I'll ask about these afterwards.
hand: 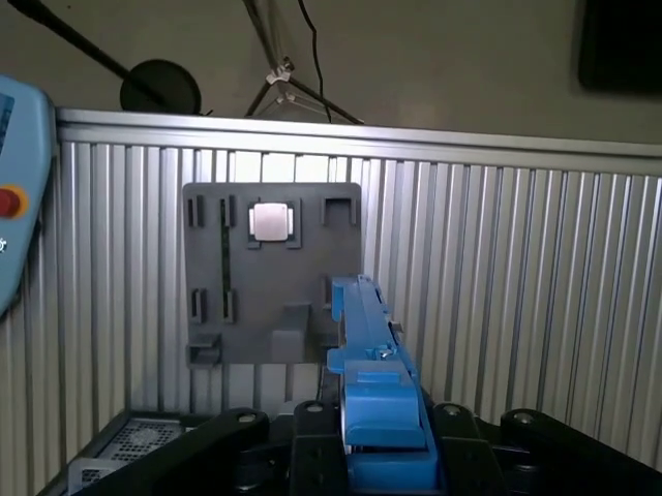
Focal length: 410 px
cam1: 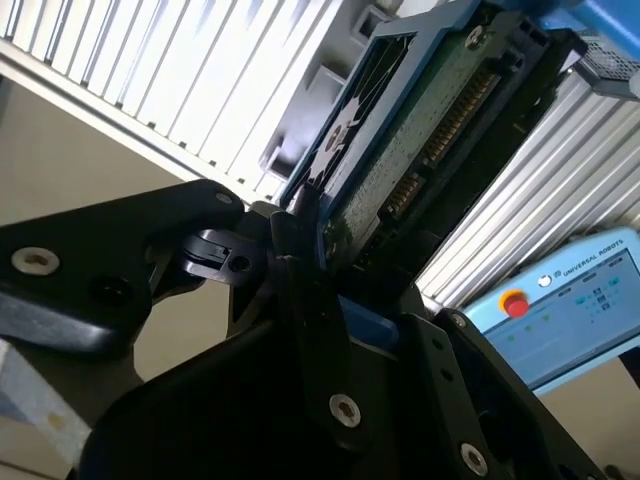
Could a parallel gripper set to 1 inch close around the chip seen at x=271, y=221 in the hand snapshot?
no
